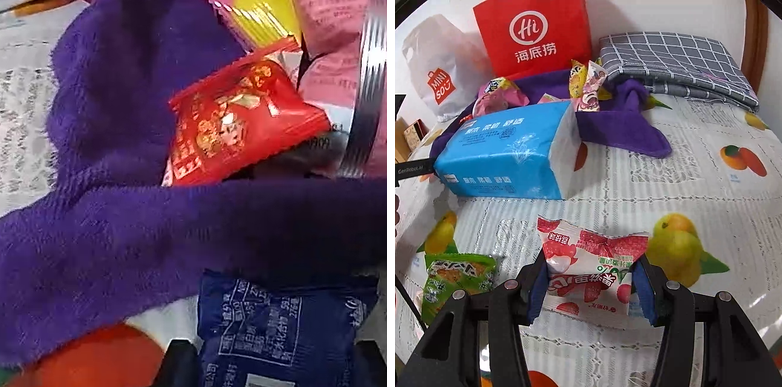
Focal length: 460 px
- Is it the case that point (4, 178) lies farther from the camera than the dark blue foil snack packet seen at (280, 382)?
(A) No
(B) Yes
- B
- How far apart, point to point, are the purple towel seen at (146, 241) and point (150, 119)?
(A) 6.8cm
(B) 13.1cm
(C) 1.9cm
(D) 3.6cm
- A
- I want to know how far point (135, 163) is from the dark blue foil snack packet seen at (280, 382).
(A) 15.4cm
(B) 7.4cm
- B
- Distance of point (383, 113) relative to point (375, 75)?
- 1.3cm
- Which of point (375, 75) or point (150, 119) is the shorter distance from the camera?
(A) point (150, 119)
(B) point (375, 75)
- B
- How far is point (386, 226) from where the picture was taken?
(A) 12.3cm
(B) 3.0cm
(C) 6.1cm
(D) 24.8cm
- A
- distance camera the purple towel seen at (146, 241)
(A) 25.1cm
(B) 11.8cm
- B
